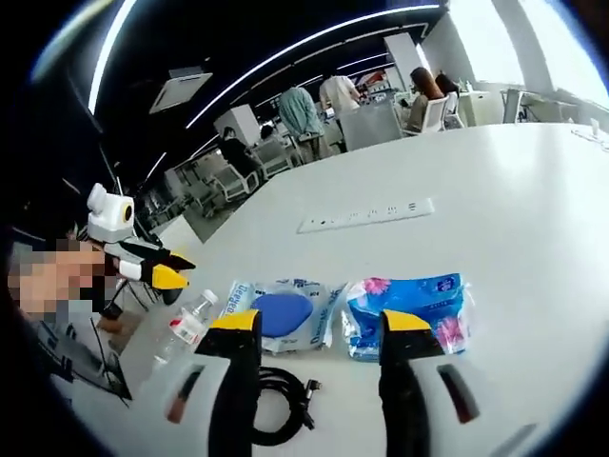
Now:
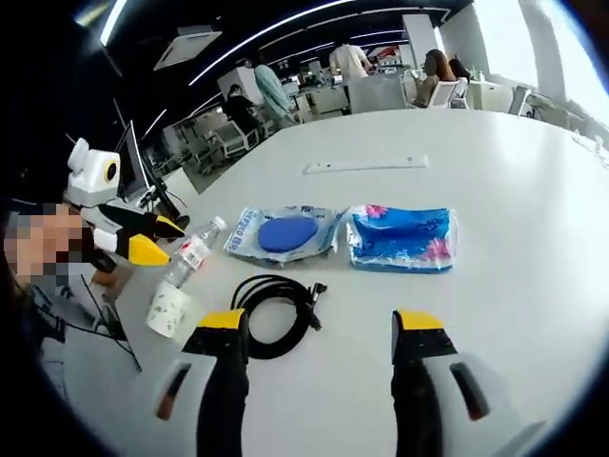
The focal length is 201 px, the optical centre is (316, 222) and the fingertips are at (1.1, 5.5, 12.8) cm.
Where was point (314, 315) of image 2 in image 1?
[308, 414]
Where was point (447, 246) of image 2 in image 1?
[460, 325]
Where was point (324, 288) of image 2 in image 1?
[318, 385]
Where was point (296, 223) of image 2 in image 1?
[288, 301]
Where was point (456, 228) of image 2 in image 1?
[471, 305]
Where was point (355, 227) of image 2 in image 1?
[351, 314]
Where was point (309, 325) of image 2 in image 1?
[303, 423]
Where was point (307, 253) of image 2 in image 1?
[300, 345]
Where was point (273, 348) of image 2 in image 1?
[271, 437]
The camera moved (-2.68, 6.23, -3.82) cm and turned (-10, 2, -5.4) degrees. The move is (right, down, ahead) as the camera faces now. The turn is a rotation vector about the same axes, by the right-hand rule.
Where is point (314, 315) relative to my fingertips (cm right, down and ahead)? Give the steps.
In image 1: (308, 414)
Lens distortion: too large to triangulate
Depth ≈ 19.1 cm
Right of the camera ≈ -0.2 cm
Down from the camera ≈ 9.6 cm
From the fingertips = (right, down, depth) − fingertips = (-0.2, 9.6, 19.1) − (1.1, 5.5, 12.8) = (-1.3, 4.1, 6.3) cm
Between the fingers? no
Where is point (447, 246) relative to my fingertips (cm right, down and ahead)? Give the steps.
In image 1: (460, 325)
Lens distortion: too large to triangulate
Depth ≈ 20.5 cm
Right of the camera ≈ 15.9 cm
Down from the camera ≈ 2.9 cm
From the fingertips = (right, down, depth) − fingertips = (15.9, 2.9, 20.5) − (1.1, 5.5, 12.8) = (14.8, -2.6, 7.7) cm
Between the fingers? no
